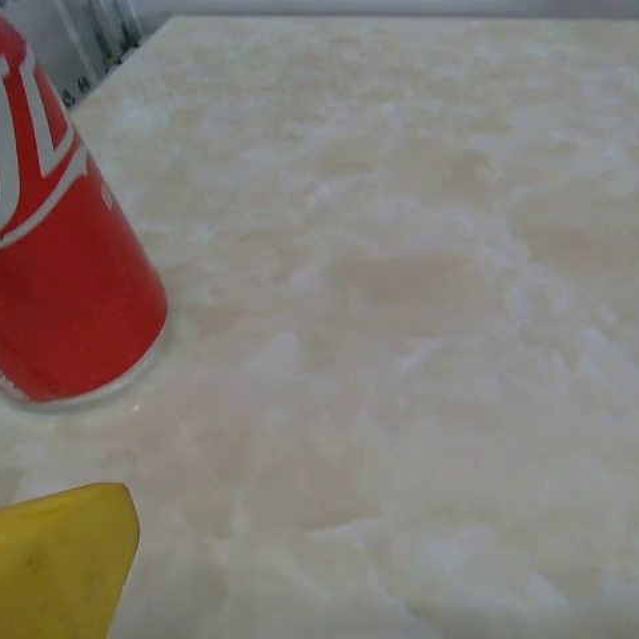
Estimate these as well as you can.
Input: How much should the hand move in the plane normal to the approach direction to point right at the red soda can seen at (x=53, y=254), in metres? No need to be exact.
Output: Left by 0.09 metres / up by 0.03 metres.
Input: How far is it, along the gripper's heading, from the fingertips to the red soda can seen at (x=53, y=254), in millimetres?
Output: 66 millimetres.
